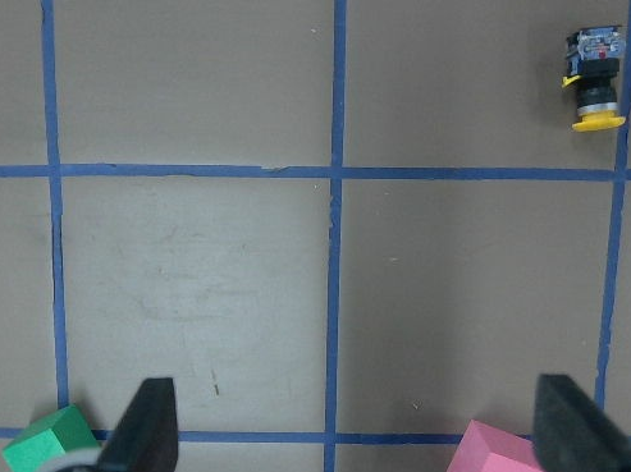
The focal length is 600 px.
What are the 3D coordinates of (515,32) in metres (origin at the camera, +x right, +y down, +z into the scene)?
(0.164, -0.167, 0.494)

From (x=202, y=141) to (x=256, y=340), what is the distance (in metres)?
0.179

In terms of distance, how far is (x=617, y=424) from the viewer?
0.536 m

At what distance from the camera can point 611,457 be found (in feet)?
0.351

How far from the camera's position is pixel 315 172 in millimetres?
507

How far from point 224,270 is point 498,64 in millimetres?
288

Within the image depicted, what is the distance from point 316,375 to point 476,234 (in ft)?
0.611

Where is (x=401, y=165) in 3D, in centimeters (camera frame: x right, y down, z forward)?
(7.2, -5.9, 50.7)

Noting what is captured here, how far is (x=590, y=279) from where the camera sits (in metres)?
0.519

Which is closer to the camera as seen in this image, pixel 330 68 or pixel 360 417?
pixel 330 68

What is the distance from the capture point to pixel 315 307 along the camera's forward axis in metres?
0.522

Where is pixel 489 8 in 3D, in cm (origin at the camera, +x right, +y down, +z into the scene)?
(14.2, -18.6, 49.1)

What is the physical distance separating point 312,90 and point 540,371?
0.316m

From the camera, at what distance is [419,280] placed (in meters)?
0.519

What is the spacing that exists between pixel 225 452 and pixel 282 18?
0.380 m

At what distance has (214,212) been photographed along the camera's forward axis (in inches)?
20.13

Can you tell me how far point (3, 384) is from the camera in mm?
529

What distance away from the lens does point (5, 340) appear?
525mm

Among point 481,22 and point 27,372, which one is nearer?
point 481,22

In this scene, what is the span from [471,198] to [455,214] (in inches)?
0.75
